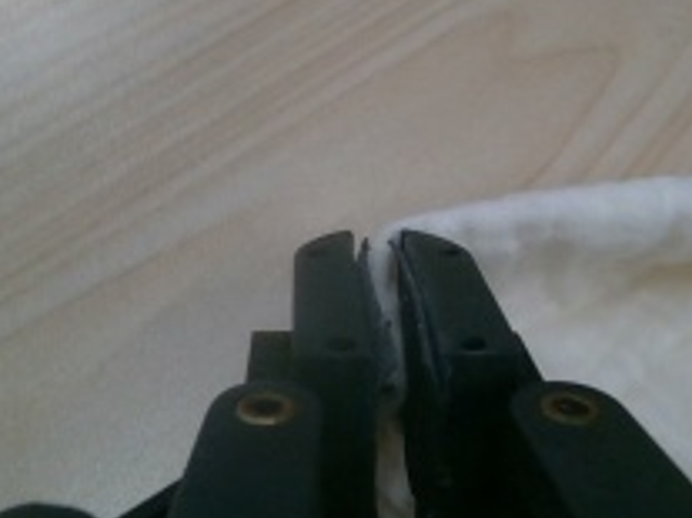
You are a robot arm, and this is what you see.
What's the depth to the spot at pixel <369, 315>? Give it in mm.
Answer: I'd estimate 84 mm.
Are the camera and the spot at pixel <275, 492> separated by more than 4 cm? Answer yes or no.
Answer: yes
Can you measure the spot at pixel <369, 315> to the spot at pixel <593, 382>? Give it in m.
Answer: About 0.036 m.
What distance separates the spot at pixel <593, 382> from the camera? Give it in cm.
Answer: The depth is 10.0 cm.
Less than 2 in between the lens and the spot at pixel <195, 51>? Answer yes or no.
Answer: no
